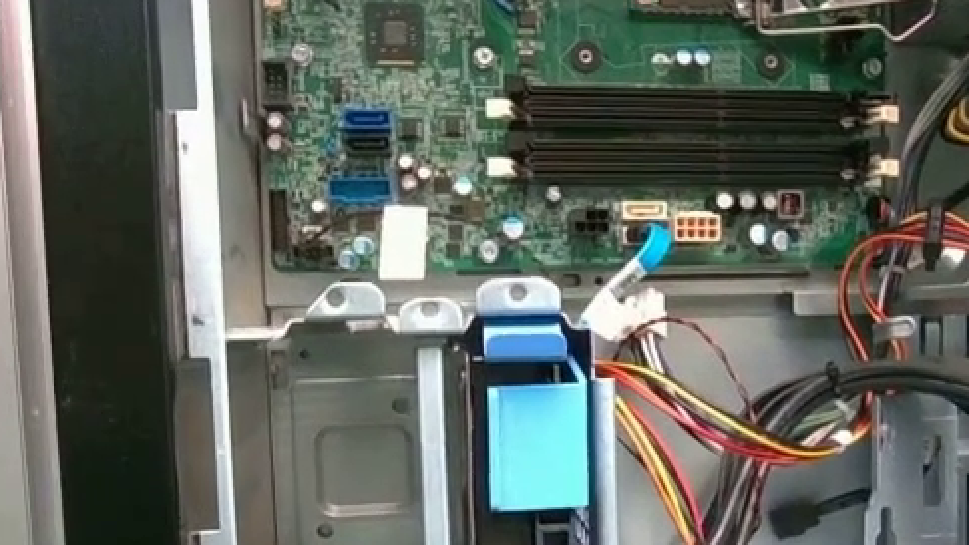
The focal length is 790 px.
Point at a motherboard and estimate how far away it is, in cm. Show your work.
Pixel: (520, 72)
Endpoints: (259, 73), (884, 73)
Size in the image = 884 - 259 = 625 px
True size ≈ 24.1 cm
Distance = focal length · true size / size in the image = 790 · 24.1 / 625 = 30.5 cm
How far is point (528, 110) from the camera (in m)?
0.290
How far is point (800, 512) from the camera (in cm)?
33.6
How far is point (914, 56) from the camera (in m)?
0.330
